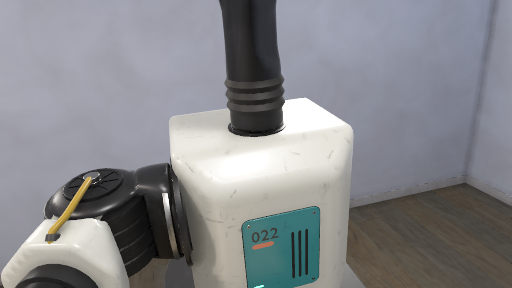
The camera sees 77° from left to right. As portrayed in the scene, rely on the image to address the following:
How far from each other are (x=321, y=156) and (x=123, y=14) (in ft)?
5.673

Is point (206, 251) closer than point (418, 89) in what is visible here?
Yes

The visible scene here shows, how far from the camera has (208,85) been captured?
195.2 cm

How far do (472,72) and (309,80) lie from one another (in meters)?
1.302

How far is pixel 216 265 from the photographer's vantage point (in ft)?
1.145

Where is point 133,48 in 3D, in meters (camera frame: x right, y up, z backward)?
(-0.673, 0.525, -1.785)

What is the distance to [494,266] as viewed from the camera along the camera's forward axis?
1.839 metres

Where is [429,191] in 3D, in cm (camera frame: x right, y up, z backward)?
(141.6, -38.8, -265.1)

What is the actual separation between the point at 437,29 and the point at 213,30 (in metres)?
1.535

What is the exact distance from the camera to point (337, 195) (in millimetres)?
350

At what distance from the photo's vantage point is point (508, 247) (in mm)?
1973

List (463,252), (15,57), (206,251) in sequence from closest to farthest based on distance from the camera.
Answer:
(206,251)
(15,57)
(463,252)

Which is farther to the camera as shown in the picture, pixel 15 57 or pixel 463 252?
pixel 463 252

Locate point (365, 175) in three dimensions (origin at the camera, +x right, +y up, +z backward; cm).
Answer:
(83.1, -23.9, -246.5)

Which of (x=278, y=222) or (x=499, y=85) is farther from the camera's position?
(x=499, y=85)

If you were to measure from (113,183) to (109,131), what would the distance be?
171.9cm

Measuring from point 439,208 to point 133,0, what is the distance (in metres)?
2.462

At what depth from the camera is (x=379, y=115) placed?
91.55 inches

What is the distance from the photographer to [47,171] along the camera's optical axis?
1.876 metres

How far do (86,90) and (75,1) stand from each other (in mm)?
452

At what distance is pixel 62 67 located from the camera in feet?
5.669

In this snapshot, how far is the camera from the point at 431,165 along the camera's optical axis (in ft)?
8.528

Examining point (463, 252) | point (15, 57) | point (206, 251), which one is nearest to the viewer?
point (206, 251)
